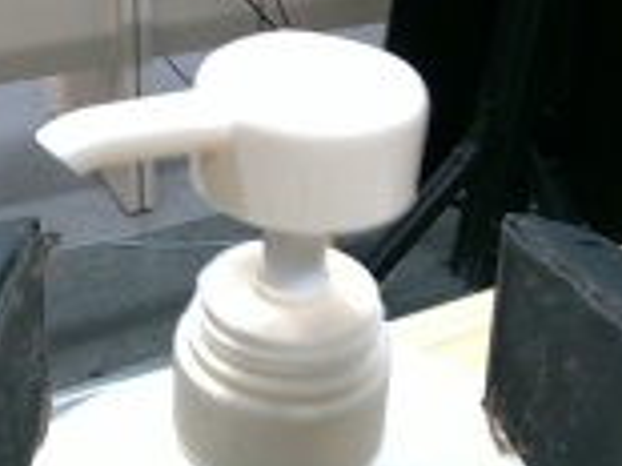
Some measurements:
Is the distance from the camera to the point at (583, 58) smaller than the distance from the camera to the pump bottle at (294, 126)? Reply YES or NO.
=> NO.
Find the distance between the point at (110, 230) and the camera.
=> Roughly 170.6 cm.
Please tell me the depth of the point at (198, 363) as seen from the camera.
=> Roughly 13.2 cm.
